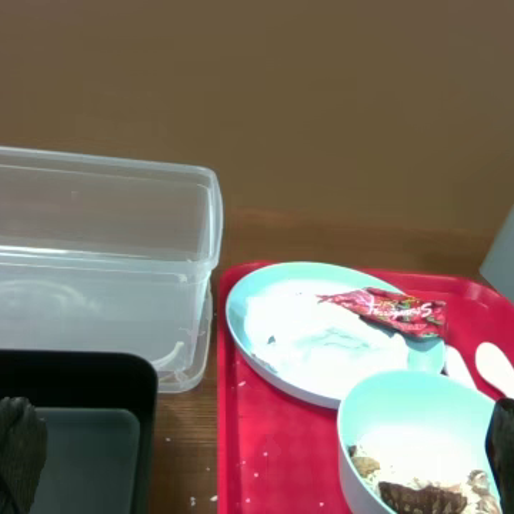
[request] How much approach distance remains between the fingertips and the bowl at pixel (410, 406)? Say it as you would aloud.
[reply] Sixteen centimetres
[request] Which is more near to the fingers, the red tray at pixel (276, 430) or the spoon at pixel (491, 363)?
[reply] The red tray
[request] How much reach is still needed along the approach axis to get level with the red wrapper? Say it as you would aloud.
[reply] Twenty-eight centimetres
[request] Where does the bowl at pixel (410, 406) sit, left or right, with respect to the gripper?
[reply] Right
